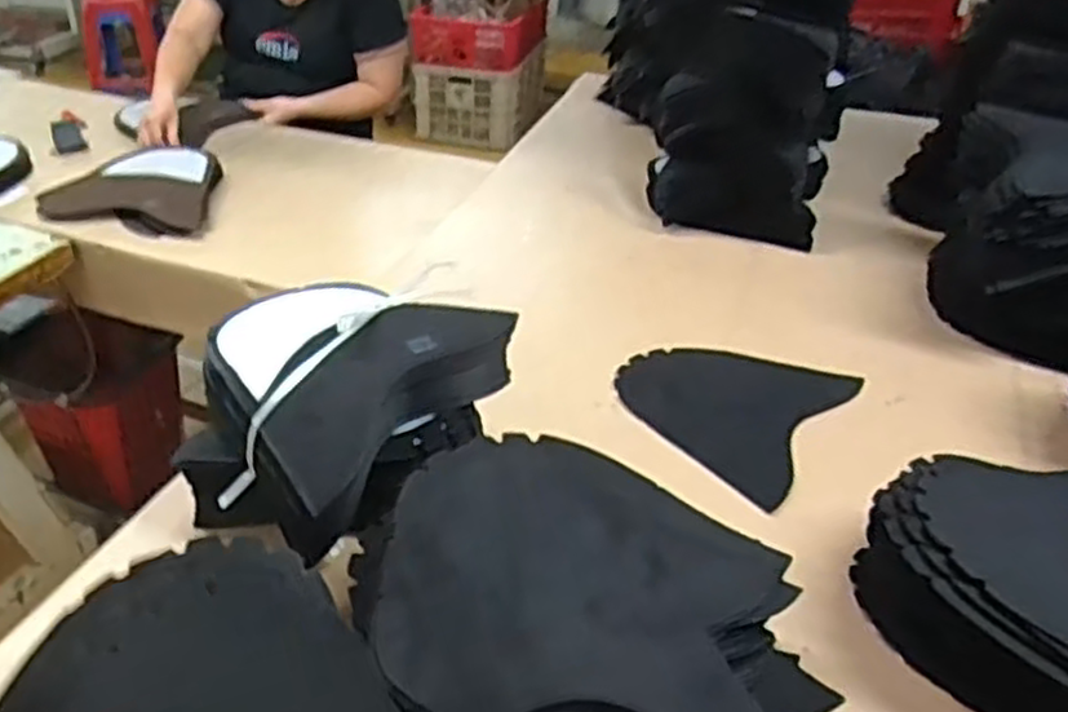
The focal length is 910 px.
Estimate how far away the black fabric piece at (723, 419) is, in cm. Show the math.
Endpoints: (618, 368), (792, 487)
True span ≈ 22.7 cm
Span in pixels = √((792 − 618)² + (487 − 368)²) = 211 px
Depth = focal length × true span ÷ span in pixels = 910 × 22.7 ÷ 211 = 97.9 cm
